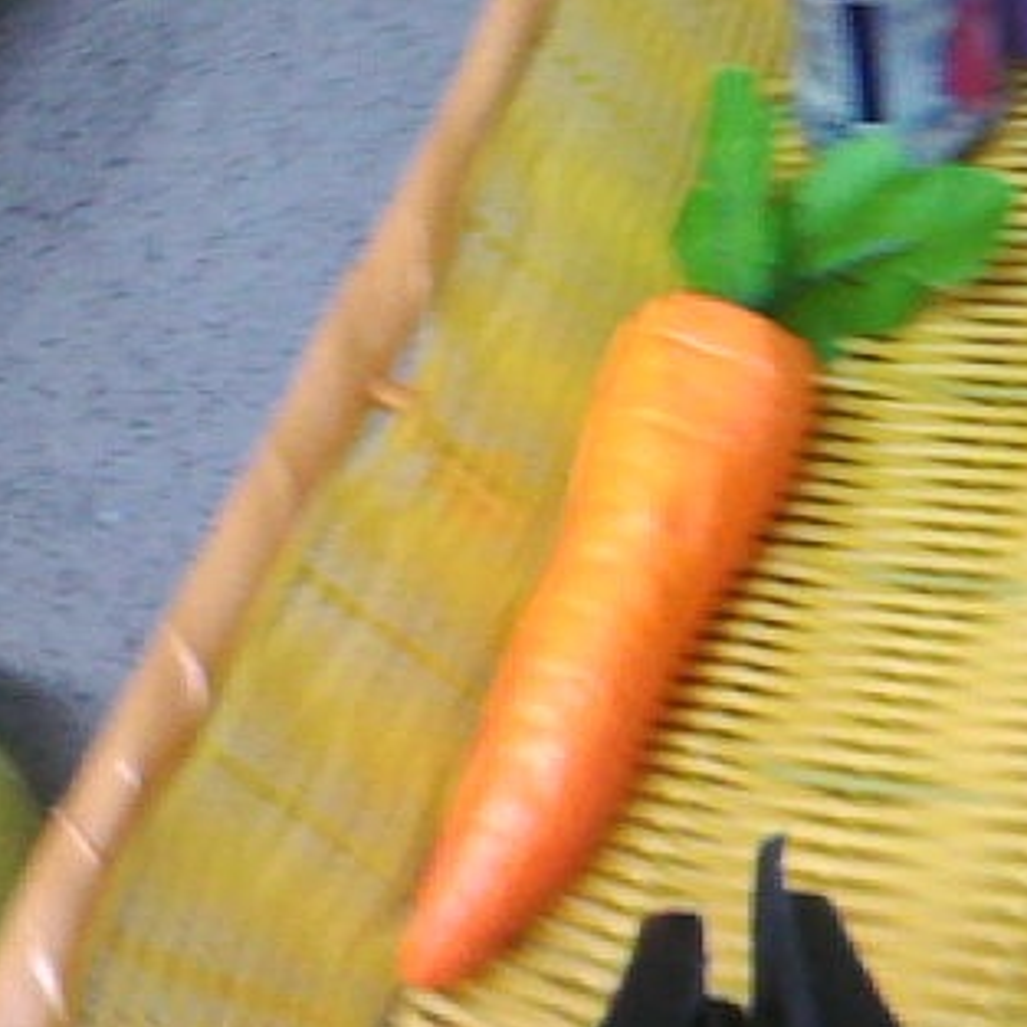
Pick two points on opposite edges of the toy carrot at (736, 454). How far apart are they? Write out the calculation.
Physical size ~ 16.0 cm
Edges: (557, 899), (866, 136)
Apparent size = sqrt((866 - 557)**2 + (899 - 136)**2) = 823 px
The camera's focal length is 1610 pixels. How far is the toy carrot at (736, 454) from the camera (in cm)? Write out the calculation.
Distance = focal length * physical size / apparent size = 1610 * 16.0 / 823 = 31.3 cm
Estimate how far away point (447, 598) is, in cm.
29.7
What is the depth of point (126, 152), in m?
0.423
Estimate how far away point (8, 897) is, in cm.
28.9
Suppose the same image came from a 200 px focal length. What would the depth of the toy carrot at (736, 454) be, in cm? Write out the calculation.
Distance = focal length * physical size / apparent size = 200 * 16.0 / 823 = 3.9 cm
